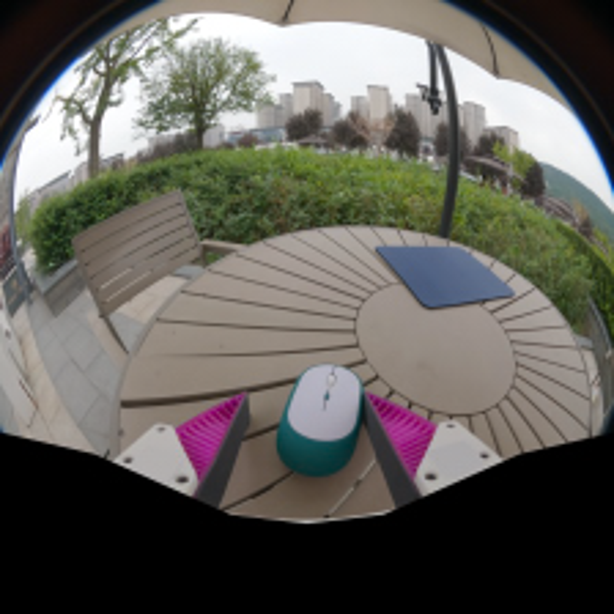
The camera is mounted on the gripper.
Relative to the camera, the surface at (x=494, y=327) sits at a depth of 27.0 centimetres.
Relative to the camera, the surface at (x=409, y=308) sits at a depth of 30.7 centimetres.
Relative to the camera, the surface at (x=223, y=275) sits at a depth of 37.9 centimetres.
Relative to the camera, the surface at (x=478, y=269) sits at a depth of 40.3 centimetres.
